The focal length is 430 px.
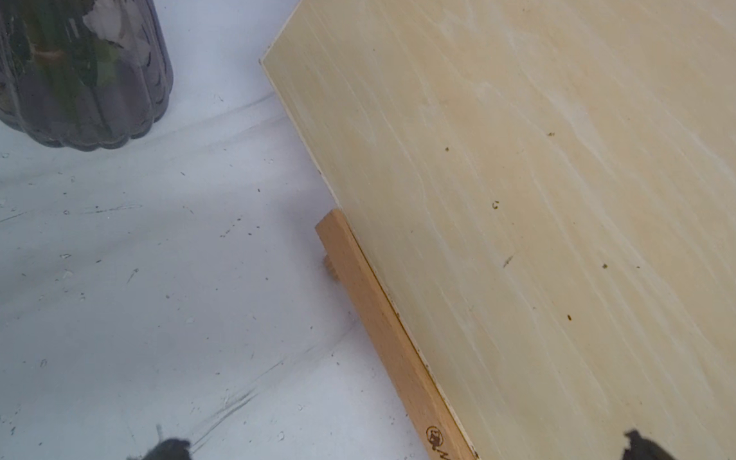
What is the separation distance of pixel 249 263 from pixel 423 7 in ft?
0.613

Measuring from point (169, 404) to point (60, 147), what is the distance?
166 mm

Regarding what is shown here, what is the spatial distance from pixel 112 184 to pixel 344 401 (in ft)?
0.646

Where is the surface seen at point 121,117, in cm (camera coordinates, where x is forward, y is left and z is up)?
(28.6, 15.0, 6.6)

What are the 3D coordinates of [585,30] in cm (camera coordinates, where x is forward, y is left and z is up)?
(16.3, -8.8, 7.5)

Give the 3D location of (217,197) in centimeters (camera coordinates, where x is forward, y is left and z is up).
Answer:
(31.5, 10.2, 2.2)

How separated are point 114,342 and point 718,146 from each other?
11.88 inches

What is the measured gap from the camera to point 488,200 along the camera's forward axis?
7.59 inches

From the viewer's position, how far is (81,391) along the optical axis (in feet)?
0.806

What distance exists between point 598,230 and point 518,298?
0.158ft

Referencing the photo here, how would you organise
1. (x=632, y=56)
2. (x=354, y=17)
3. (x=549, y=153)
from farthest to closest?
(x=354, y=17), (x=549, y=153), (x=632, y=56)

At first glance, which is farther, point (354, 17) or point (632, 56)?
point (354, 17)

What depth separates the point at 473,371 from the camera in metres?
0.223

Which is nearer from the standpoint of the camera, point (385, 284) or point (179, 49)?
point (385, 284)

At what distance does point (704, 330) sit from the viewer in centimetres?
15.3

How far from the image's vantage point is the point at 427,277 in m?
0.229

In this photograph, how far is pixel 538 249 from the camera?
0.600 ft

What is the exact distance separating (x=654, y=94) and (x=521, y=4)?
6.5 centimetres

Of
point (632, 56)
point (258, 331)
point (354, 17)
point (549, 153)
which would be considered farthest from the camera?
point (258, 331)

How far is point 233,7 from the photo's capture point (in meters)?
0.396

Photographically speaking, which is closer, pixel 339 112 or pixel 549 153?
pixel 549 153

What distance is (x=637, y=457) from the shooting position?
0.280ft

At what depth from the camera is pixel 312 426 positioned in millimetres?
269
